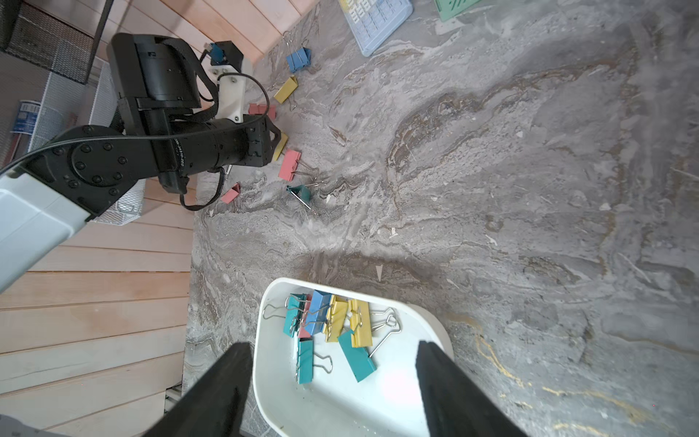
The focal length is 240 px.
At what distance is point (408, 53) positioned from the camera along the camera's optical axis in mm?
330

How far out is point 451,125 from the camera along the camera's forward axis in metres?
0.279

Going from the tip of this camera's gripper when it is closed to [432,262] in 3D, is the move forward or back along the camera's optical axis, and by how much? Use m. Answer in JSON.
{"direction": "forward", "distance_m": 0.175}

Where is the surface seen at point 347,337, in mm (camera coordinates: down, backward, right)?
(141, -302, 15)

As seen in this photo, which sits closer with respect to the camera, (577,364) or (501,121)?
(577,364)

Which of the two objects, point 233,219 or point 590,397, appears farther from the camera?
point 233,219

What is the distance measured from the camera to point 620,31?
0.670 ft

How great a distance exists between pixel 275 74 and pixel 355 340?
0.517m

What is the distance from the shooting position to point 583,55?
21.6 cm

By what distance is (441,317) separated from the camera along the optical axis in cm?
25.6

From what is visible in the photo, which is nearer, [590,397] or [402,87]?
[590,397]

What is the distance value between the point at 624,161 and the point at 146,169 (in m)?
0.408

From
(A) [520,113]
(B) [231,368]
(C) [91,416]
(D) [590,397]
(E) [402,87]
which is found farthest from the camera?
(C) [91,416]

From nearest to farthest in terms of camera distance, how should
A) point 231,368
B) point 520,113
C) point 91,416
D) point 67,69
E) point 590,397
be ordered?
point 231,368 → point 590,397 → point 520,113 → point 67,69 → point 91,416

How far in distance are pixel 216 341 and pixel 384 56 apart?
1.939ft

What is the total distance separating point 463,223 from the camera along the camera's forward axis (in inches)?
10.10

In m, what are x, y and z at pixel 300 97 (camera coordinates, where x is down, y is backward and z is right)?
(-0.210, -0.467, -0.066)

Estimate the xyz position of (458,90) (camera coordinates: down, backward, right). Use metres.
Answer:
(-0.135, -0.281, 0.142)

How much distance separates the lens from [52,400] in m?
0.491

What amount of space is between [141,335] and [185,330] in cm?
10.8

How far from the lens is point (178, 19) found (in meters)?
0.537

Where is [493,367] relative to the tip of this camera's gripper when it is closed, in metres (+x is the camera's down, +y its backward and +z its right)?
(0.078, -0.127, 0.144)

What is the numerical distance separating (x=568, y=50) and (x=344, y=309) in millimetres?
340

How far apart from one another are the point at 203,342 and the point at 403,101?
1.991 ft

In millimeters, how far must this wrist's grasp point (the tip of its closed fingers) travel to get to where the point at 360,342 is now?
202

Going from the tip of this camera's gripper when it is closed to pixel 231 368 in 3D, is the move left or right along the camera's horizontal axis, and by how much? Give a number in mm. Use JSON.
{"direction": "left", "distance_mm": 32}

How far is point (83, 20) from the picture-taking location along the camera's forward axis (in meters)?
0.517
